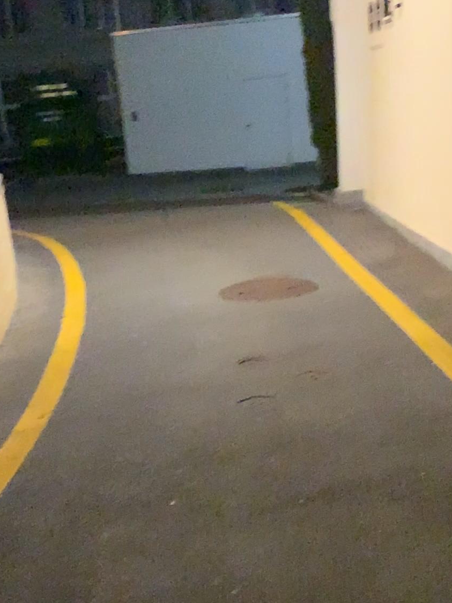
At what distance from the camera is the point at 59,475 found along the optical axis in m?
3.48

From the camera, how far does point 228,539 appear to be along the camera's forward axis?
285 centimetres

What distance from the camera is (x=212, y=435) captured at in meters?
3.78

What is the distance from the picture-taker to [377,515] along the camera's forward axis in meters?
2.94

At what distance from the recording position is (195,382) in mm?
4467

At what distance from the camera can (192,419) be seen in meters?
3.99

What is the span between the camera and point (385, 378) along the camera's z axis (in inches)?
170

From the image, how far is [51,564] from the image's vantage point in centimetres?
280

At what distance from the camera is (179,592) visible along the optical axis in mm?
2561
